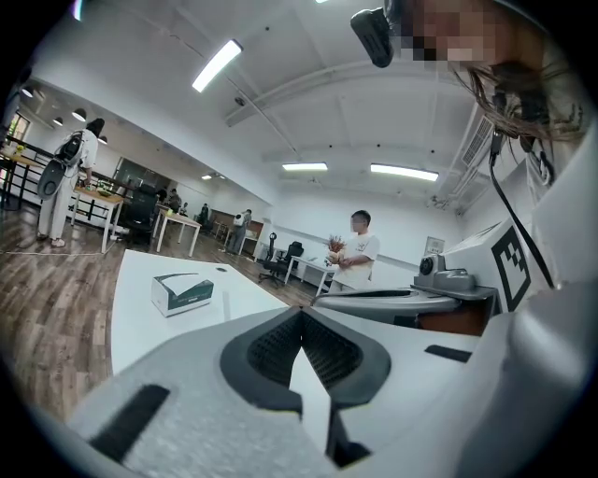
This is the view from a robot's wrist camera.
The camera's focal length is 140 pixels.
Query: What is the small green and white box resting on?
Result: A white table
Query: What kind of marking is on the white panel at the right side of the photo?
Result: A black-and-white square marker pattern
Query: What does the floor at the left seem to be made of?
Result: Wood or wood-look planks
Query: Distance of the spot at [341, 166] from the lens? Use m.
Result: About 3.35 metres
Query: For this image, is the box at pixel [184, 291] less than 0.43 metres away from the camera? (Y/N)
Result: Y
Query: Estimate the distance between the camera and the spot at [267, 170]. Use m.
Result: About 4.52 metres
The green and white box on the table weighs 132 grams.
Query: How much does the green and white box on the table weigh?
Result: The green and white box weighs 132 grams.
